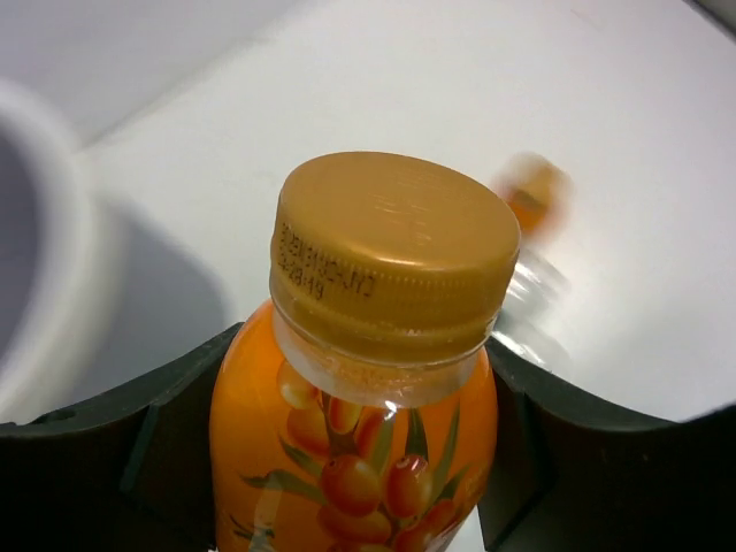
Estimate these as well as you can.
(1) What's the front-to-back distance from the orange bottle at (362, 443) to point (235, 201), relative to the camera?
Solution: Point (235, 201) sits 461mm further back.
(2) What's the front-to-back distance from point (476, 452) to point (61, 235), relative to the camera?
Solution: Point (61, 235) sits 159mm further back.
(3) What's the front-to-back distance from point (437, 225) to point (430, 22), relative to the camera?
Solution: Point (430, 22) sits 502mm further back.
(4) Between point (403, 66) and point (63, 265), which is nearer the lens?
Solution: Looks like point (63, 265).
(5) Tell me how far it is between the orange bottle at (362, 443) and point (437, 225).
Solution: Estimated: 42mm.
(6) If you measured straight from point (235, 201) to point (476, 452) with a ruler, what would you get?
Solution: I get 505mm.
